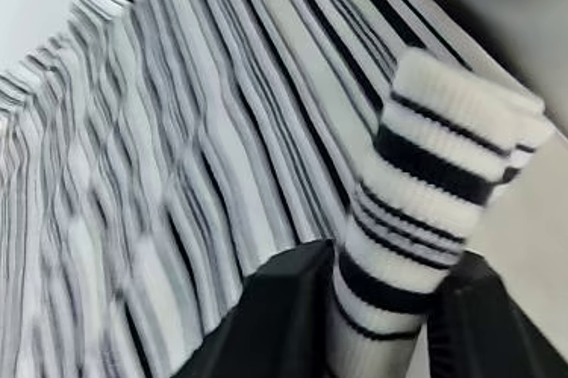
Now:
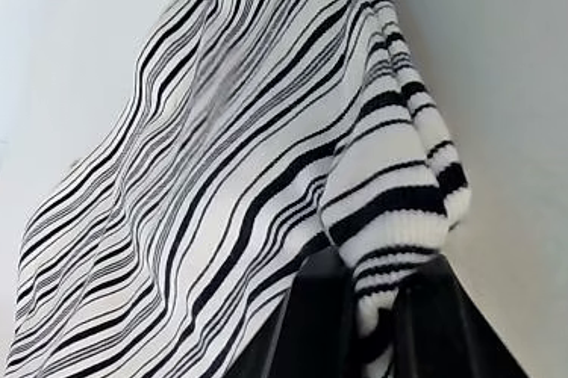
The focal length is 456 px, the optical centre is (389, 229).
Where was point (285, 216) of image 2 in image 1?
moved
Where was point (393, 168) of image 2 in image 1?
moved
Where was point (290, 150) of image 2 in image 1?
moved
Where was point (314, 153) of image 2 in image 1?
moved
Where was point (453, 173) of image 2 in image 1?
on the gripper
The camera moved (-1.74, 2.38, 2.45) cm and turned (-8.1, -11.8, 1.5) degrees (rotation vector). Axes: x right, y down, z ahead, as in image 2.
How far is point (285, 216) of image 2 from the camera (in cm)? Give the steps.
In image 1: it moved, so can't triangulate
Depth by eye ≈ 12.3 cm
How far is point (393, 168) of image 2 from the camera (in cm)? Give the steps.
In image 1: it moved, so can't triangulate
Depth by eye ≈ 8.1 cm
